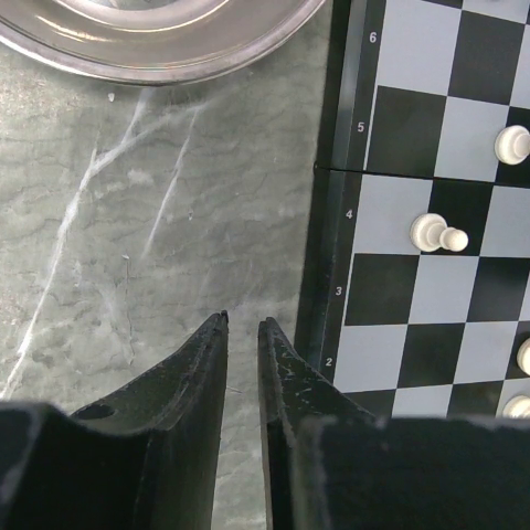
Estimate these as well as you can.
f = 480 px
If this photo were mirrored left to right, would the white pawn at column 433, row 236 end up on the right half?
no
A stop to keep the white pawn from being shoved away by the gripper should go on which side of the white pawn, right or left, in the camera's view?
right
